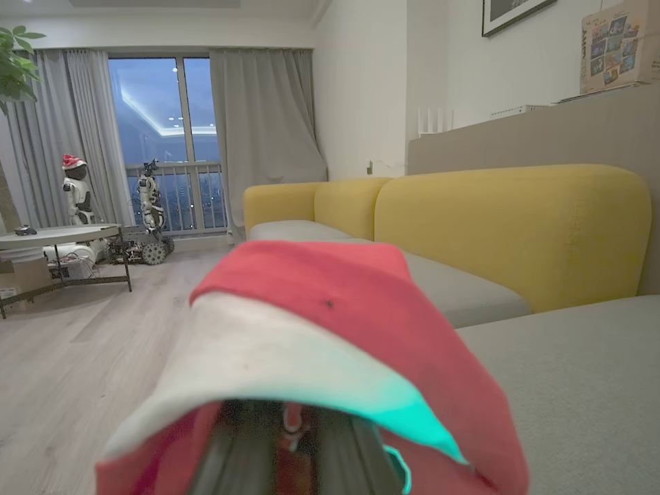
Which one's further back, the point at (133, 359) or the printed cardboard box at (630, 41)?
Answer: the point at (133, 359)
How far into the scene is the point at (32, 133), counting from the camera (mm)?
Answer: 2786 mm
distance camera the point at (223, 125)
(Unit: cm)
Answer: 346.3 cm
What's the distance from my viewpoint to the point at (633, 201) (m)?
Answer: 0.892 m
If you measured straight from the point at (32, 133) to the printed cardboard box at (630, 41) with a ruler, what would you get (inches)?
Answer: 157.7 in
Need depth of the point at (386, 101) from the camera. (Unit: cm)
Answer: 231.2 cm
